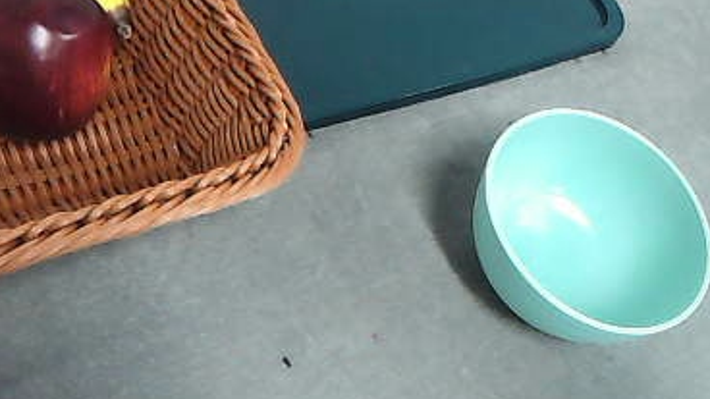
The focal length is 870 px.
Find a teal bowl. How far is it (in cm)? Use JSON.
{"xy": [591, 226], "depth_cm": 46.8}
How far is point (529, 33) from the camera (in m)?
0.529
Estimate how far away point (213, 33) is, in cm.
37.3
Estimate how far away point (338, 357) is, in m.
0.385
